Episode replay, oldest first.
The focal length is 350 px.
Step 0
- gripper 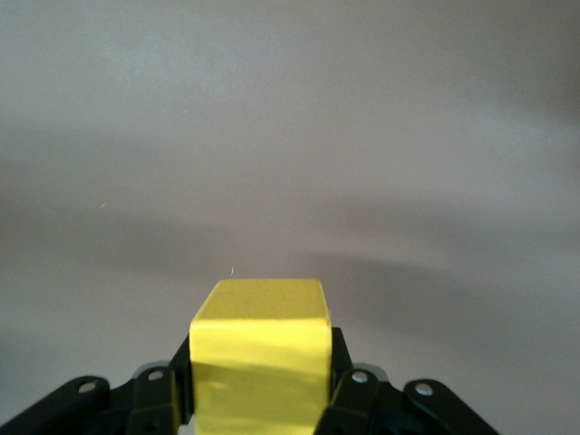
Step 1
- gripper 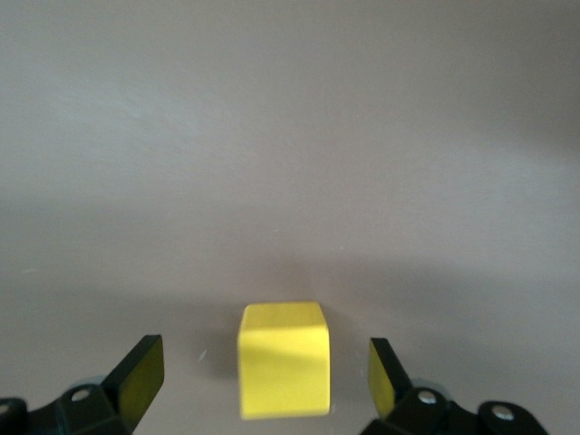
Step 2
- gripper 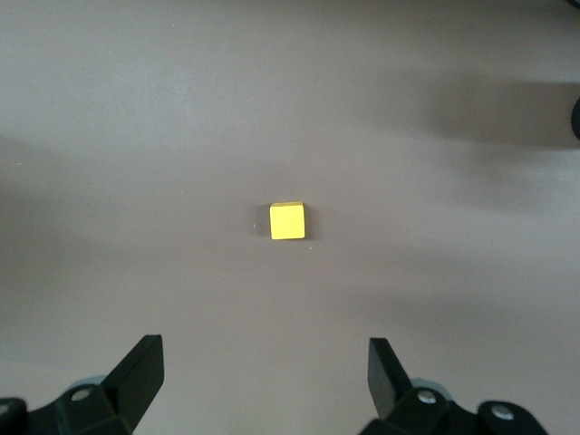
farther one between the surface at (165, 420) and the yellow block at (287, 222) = surface at (165, 420)
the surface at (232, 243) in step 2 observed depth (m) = 0.58
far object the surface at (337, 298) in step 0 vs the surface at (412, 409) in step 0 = surface at (337, 298) in step 0
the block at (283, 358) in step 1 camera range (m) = 0.19
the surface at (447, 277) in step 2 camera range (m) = 0.56
